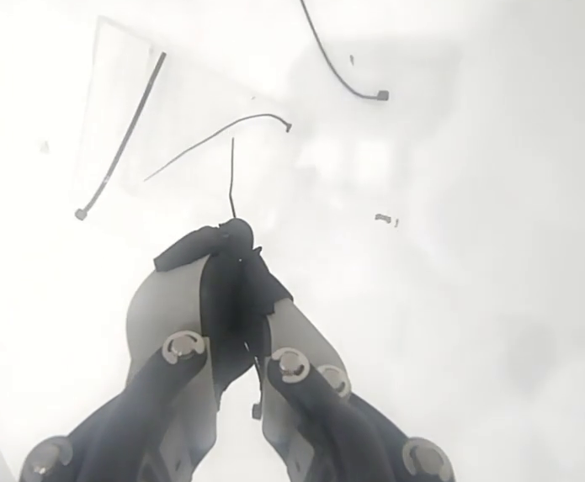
Question: Estimate the camera's range to pixel x=161, y=127. (Unit: meters) Leave out the unit.
Answer: 0.206

Question: What's the camera depth reading for pixel x=169, y=442 (meters)? Leave out the unit.
Answer: 0.077

Question: Do you think pixel x=234, y=293 or pixel x=546, y=321 is closer to the camera?
Answer: pixel x=234, y=293

Question: distance pixel x=331, y=203 and pixel x=546, y=321
(Unit: meters) Leave out the unit.
Answer: 0.124

Question: Judging from the image, how far is pixel x=435, y=283 from pixel x=234, y=293 (meters)? Leave out the unit.
Answer: 0.132

Question: Any idea how far pixel x=284, y=186 is from pixel x=161, y=127 (meters)? Leave out the unit.
Answer: 0.076

Question: Pixel x=331, y=203 is how far from the camera (meters)? Leave out the unit.
Answer: 0.206

